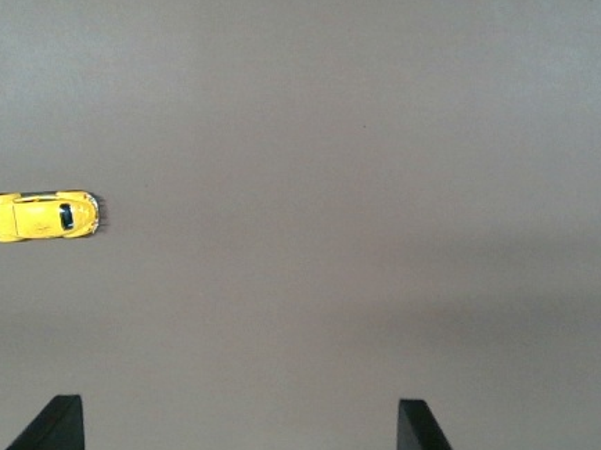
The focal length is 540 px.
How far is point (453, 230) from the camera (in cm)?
54.1
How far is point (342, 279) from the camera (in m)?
0.551
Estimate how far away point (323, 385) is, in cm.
57.0
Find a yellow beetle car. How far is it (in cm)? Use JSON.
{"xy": [53, 213], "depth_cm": 50.8}
